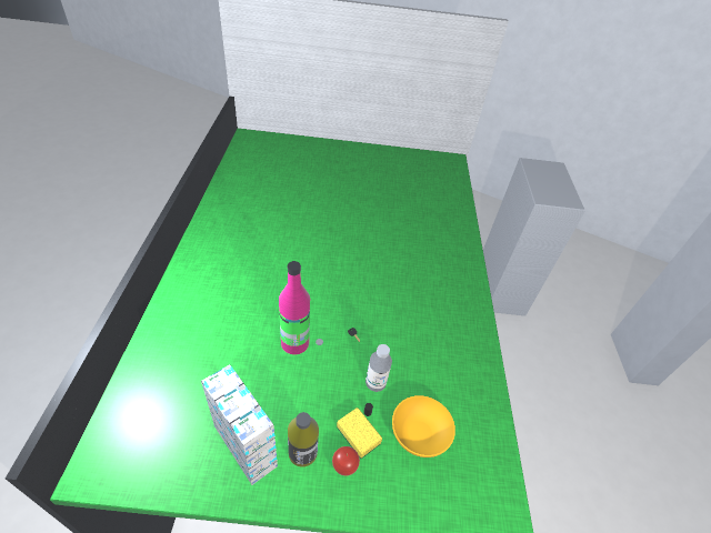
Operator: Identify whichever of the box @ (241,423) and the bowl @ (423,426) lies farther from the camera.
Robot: The bowl
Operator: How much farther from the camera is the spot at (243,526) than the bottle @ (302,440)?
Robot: About 81.1 cm
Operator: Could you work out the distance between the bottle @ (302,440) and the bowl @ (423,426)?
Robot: About 32.3 cm
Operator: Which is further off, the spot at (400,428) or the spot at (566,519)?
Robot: The spot at (566,519)
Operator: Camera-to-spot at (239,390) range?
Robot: About 91.1 cm
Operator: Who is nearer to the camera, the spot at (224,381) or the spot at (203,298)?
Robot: The spot at (224,381)
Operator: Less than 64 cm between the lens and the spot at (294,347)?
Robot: No
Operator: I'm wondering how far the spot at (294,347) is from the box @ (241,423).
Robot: About 34.6 cm
